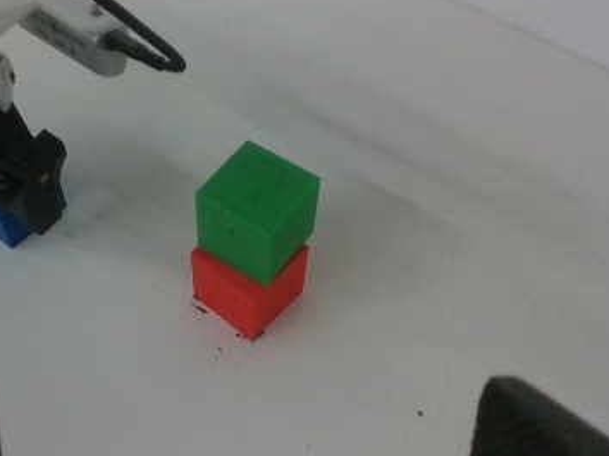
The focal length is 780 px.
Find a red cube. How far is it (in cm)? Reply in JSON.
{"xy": [248, 301], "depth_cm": 44.8}
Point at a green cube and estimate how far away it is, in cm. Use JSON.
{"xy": [258, 195], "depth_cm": 41.0}
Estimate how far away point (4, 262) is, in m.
0.52
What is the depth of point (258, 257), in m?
0.42
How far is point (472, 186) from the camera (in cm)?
54.5
